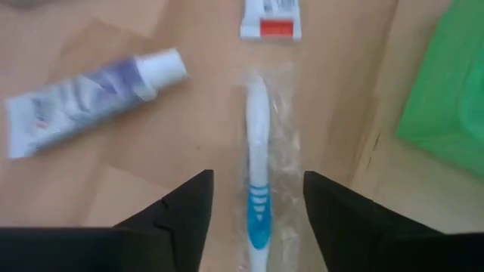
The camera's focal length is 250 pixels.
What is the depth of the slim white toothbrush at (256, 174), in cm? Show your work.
Real size ≈ 1.1 cm
Edges: (248, 174), (268, 174)
Apparent size = 268 - 248 = 20 px
Depth = focal length * real size / apparent size = 250 * 1.1 / 20 = 13.8 cm
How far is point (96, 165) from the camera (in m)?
0.14
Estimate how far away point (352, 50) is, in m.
0.15
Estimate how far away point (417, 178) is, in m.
0.14
